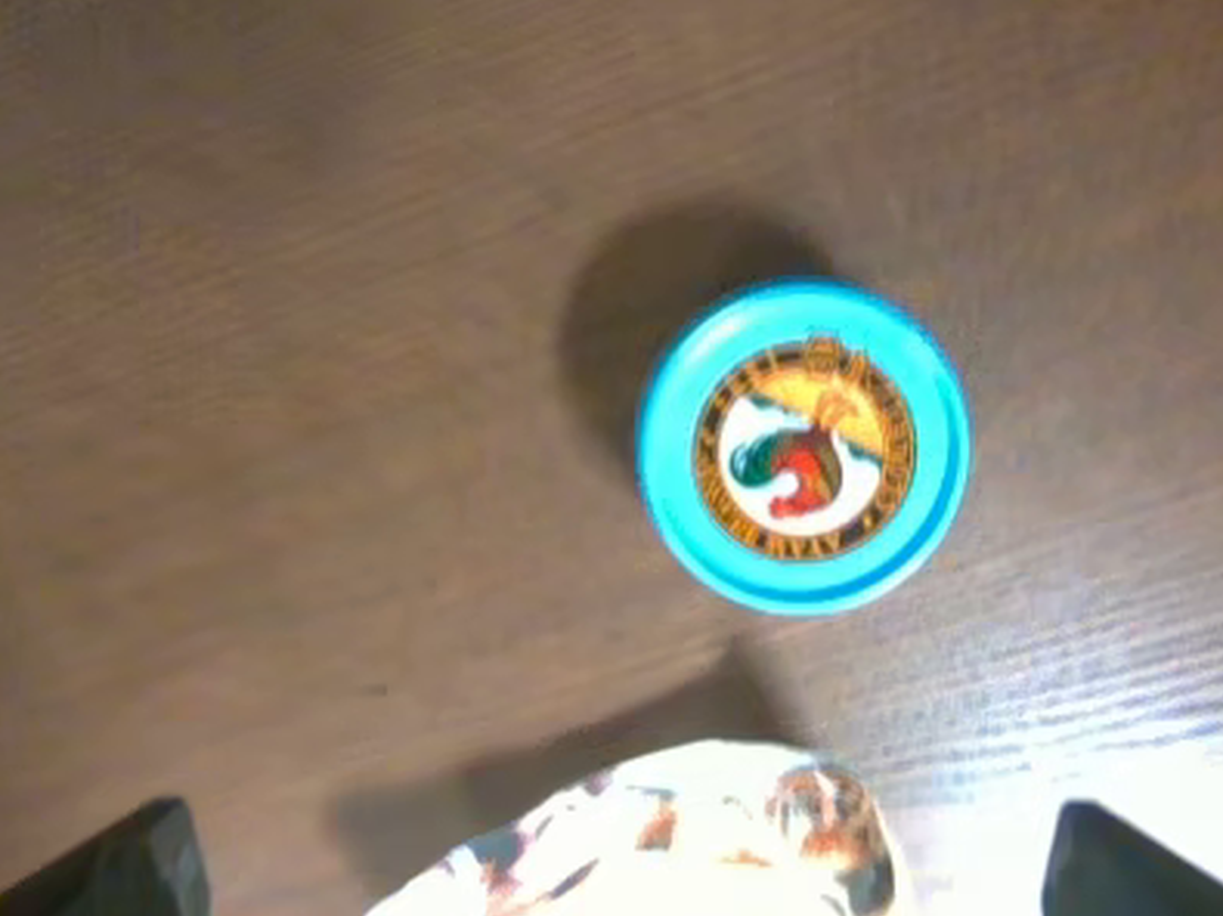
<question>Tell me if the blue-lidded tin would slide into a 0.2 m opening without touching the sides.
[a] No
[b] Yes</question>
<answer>[b] Yes</answer>
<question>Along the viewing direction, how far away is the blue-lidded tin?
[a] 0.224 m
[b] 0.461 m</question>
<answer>[a] 0.224 m</answer>
